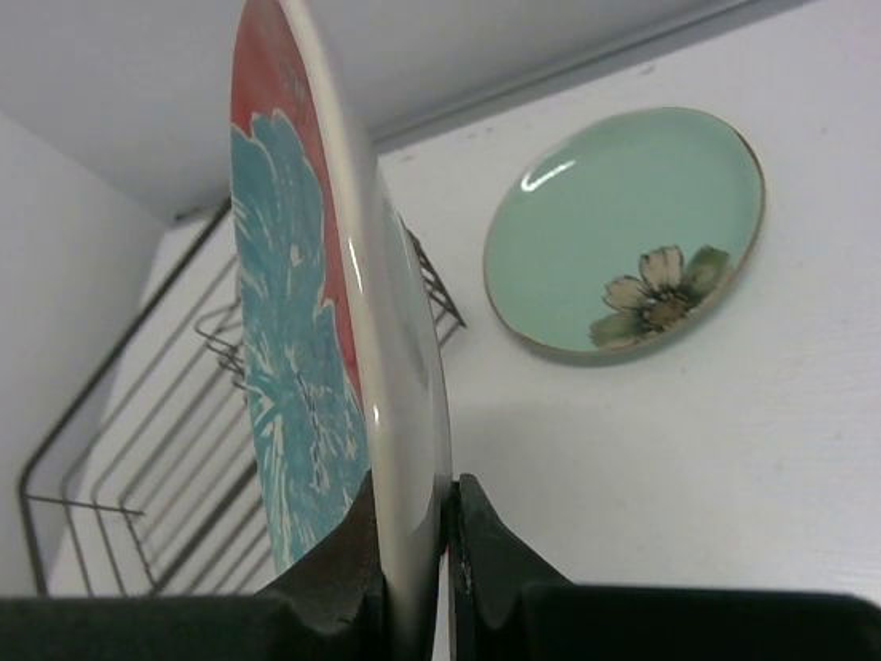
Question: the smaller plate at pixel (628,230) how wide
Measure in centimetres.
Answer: 19.4 centimetres

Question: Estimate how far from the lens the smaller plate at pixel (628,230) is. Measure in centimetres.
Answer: 44.2 centimetres

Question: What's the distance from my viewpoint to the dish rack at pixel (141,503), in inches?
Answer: 25.1 inches

